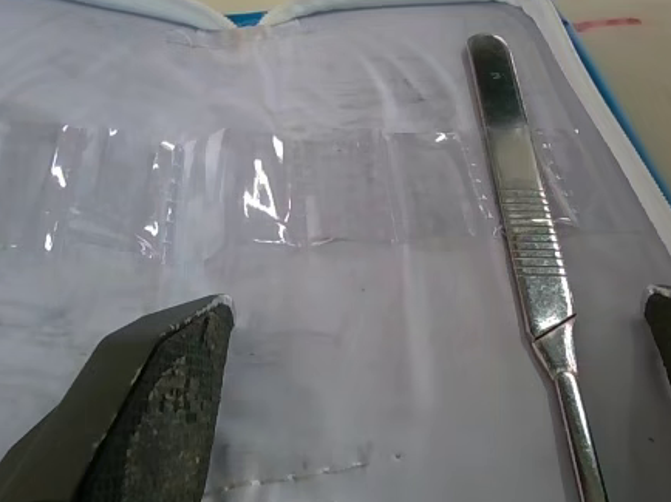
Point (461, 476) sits 0.084 m from the camera.
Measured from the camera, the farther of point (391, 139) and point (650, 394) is point (391, 139).
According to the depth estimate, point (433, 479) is 0.085 m from the camera.
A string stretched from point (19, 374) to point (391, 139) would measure 0.079 m.
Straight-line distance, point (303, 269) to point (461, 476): 0.044 m.
